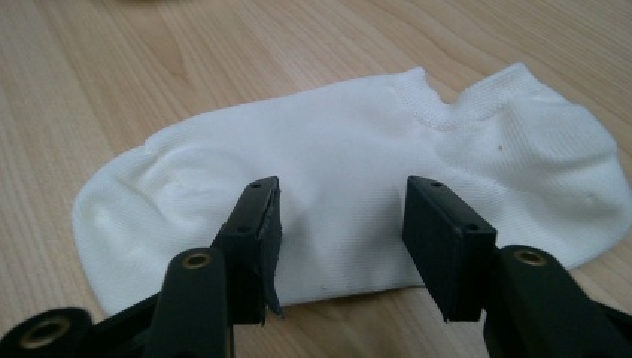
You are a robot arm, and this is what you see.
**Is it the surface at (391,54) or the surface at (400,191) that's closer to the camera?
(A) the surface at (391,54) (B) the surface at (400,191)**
(B) the surface at (400,191)

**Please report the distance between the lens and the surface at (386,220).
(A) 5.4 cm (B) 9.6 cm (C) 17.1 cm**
(B) 9.6 cm

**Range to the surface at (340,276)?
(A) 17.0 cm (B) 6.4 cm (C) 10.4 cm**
(C) 10.4 cm

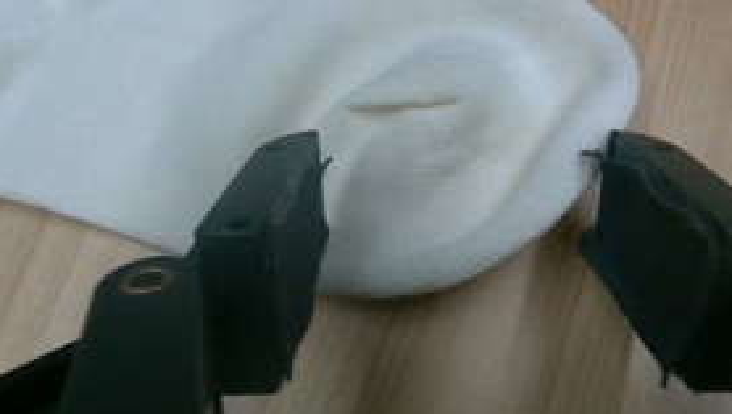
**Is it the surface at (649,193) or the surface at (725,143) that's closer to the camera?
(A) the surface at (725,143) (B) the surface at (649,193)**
(B) the surface at (649,193)

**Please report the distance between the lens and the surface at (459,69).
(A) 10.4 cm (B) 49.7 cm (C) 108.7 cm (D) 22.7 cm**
(A) 10.4 cm

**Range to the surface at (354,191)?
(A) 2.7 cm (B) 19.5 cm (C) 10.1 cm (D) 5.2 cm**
(C) 10.1 cm

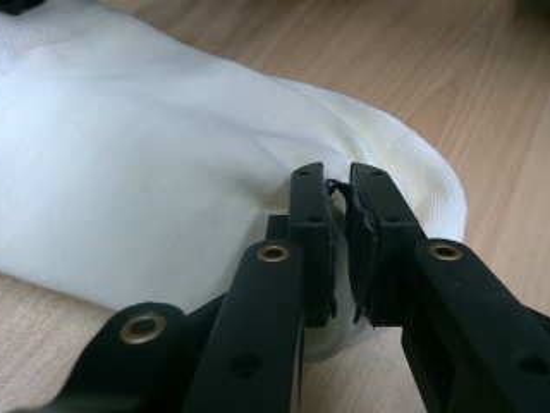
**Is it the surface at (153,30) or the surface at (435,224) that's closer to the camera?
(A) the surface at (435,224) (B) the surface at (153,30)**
(A) the surface at (435,224)

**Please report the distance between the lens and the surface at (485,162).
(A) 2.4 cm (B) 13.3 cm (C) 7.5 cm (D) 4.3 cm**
(B) 13.3 cm

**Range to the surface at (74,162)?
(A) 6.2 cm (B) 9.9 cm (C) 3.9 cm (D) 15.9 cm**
(B) 9.9 cm

